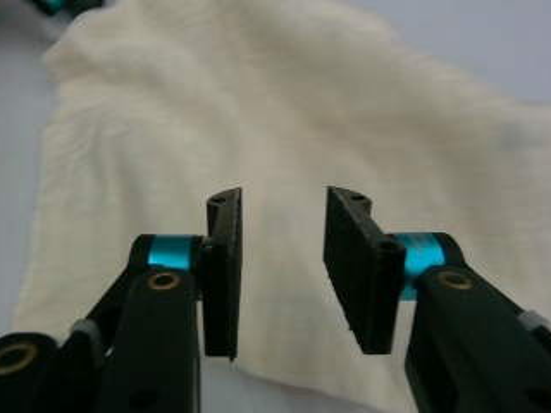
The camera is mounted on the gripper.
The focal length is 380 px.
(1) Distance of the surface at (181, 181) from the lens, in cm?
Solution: 19.7
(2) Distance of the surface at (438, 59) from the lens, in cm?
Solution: 23.4
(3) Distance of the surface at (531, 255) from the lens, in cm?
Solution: 16.3
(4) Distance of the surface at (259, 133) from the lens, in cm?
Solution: 21.1
